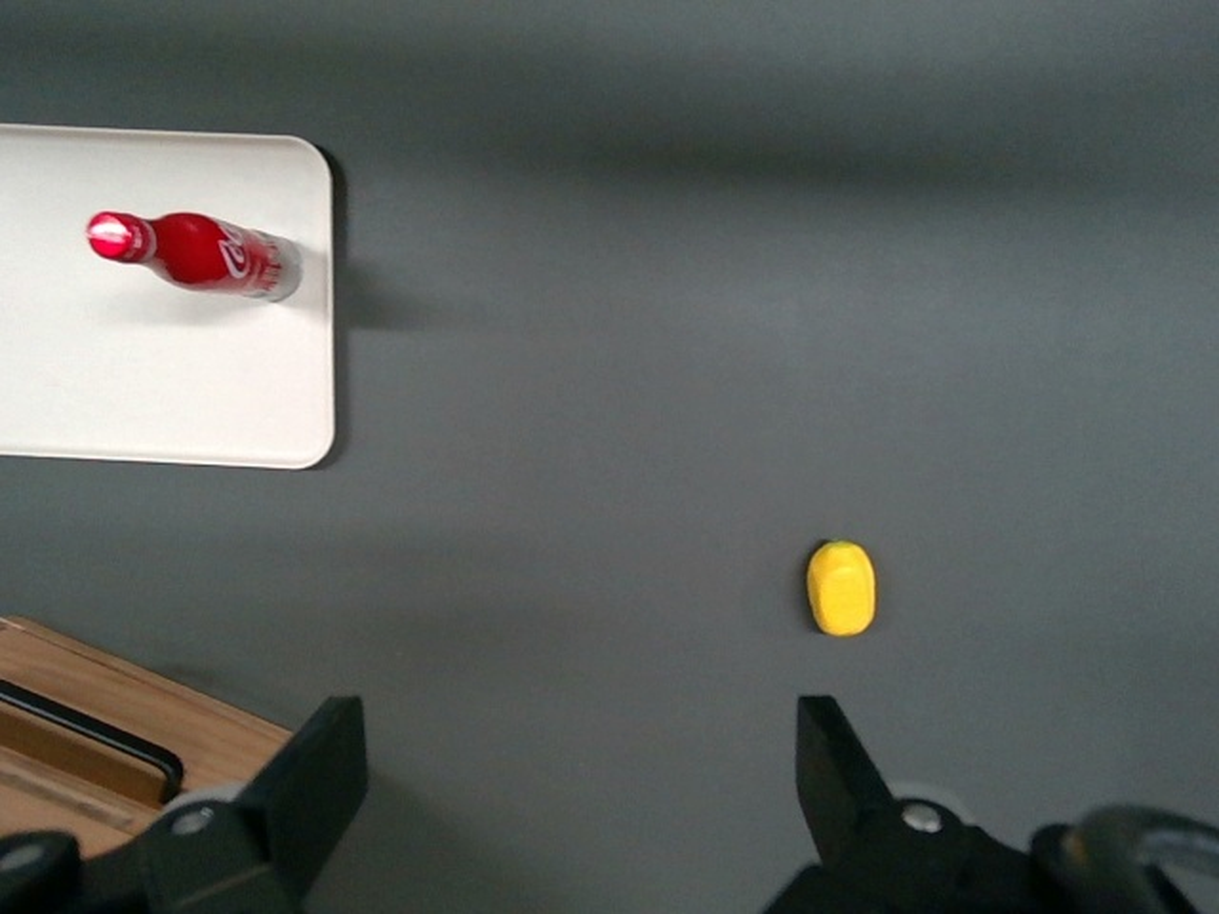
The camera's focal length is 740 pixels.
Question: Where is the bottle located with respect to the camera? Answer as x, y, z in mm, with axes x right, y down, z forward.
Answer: [-268, -131, 463]

